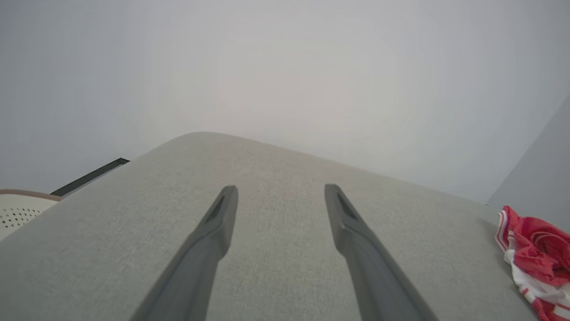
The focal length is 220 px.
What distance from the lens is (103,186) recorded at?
1.027 feet

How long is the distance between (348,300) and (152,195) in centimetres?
27.8

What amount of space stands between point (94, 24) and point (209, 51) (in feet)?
1.17

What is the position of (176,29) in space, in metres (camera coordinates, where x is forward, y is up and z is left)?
(0.619, 0.360, 0.308)

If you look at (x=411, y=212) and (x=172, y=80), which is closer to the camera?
(x=411, y=212)

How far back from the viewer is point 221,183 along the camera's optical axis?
0.34 m

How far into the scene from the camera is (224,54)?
62.9 centimetres

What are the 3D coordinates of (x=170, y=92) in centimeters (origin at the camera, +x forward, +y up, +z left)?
(69.6, 19.6, 36.0)

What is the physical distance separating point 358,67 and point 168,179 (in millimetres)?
517

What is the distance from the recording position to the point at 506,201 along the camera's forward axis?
65.6 cm

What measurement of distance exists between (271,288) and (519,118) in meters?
0.75

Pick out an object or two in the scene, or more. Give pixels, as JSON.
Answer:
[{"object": "garment", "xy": [534, 249]}]

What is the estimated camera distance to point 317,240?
0.885ft

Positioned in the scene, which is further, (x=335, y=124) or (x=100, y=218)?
(x=335, y=124)

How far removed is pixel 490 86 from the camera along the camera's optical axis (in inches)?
20.80

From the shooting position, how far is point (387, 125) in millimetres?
627

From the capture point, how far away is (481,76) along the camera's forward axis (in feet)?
1.71

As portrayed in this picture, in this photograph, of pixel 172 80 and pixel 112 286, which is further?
pixel 172 80
